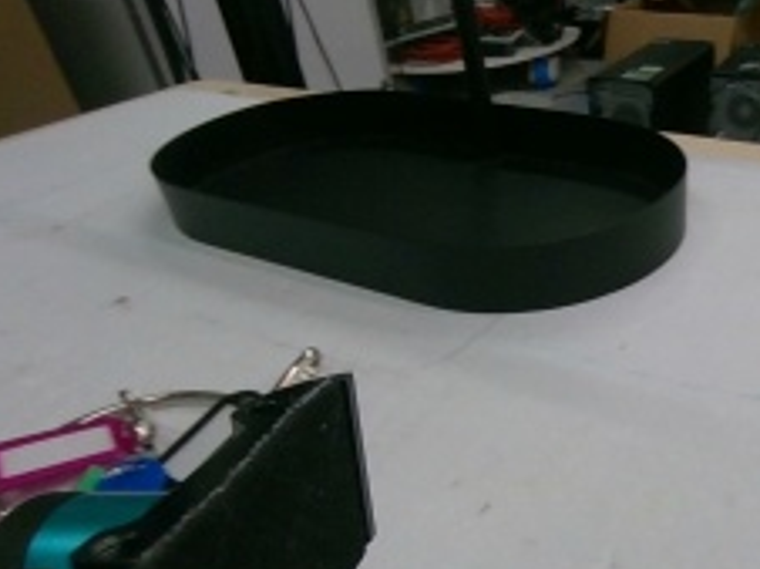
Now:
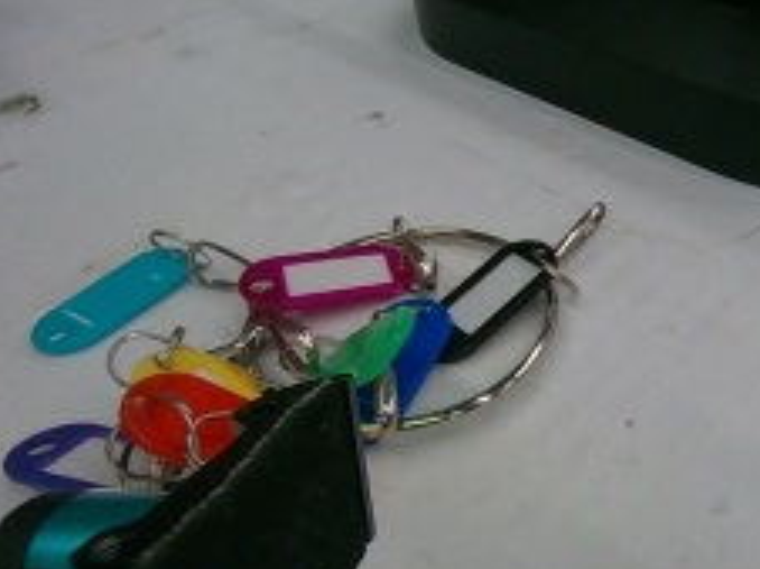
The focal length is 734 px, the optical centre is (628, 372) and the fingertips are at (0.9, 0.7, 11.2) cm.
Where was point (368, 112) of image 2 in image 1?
[112, 299]
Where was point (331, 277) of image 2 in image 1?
[50, 454]
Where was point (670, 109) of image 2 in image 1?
[383, 259]
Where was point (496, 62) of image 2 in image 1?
[240, 238]
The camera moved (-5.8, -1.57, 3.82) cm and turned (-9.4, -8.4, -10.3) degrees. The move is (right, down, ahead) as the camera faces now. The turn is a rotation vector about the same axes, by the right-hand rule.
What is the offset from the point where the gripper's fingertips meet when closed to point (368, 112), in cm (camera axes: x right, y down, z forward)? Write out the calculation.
In image 1: (112, 299)
Lens distortion: small
Corrected for the turn = (112, 299) rotated by (9.4, 8.4, 10.3) degrees = (273, 107)
Disparity in x = 273 - 368 = -95 px
Pixels from centre = 273 - 628 = -355 px
Depth = (focal length * move right - pixels from centre * move ahead) / disparity = (734 * (-5.8) - (-355) * 3.82) / (-95) = (-4257.2 - (-1356.1)) / (-95) = -2901.1 / (-95) = 30.5 cm
Right of the camera = (x - centre x) * depth / focal length = (368 - 628) * 30.5 / 734 = -10.8 cm
Down from the camera = (y - centre y) * depth / focal length = (112 - 372) * 30.5 / 734 = -10.8 cm
Offset = (right, down, depth) - fingertips = (-10.8, -10.8, 30.5) - (0.9, 0.7, 11.2) = (-11.7, -11.5, 19.3) cm
Between the fingers? no
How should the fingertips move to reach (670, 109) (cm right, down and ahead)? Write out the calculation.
In image 1: (383, 259)
Lens distortion: small
Corrected for the turn = (383, 259) rotated by (9.4, 8.4, 10.3) degrees = (524, 105)
Disparity in x = 524 - 670 = -146 px
Pixels from centre = 524 - 628 = -104 px
Depth = (focal length * move right - pixels from centre * move ahead) / disparity = (734 * (-5.8) - (-104) * 3.82) / (-146) = (-4257.2 - (-397.28)) / (-146) = -3859.92 / (-146) = 26.4 cm
Right of the camera = (x - centre x) * depth / focal length = (670 - 628) * 26.4 / 734 = 1.5 cm
Down from the camera = (y - centre y) * depth / focal length = (109 - 372) * 26.4 / 734 = -9.5 cm
Offset = (right, down, depth) - fingertips = (1.5, -9.5, 26.4) - (0.9, 0.7, 11.2) = (0.6, -10.2, 15.2) cm
Between the fingers? no
